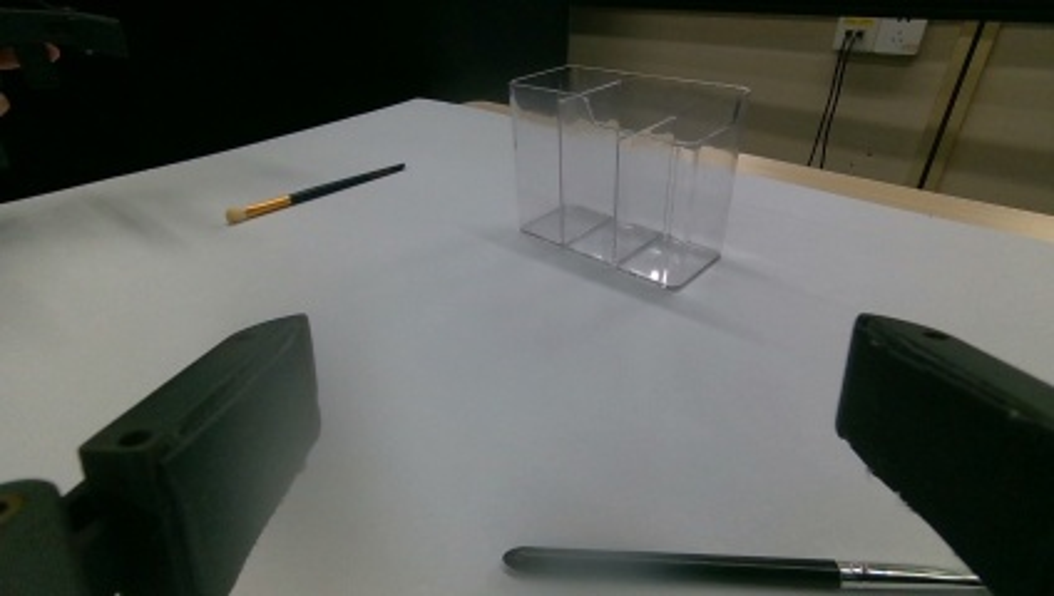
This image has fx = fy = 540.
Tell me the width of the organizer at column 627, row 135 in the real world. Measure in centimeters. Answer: It's about 13.2 centimeters across.
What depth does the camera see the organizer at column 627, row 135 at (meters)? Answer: The organizer at column 627, row 135 sits about 0.278 meters away.
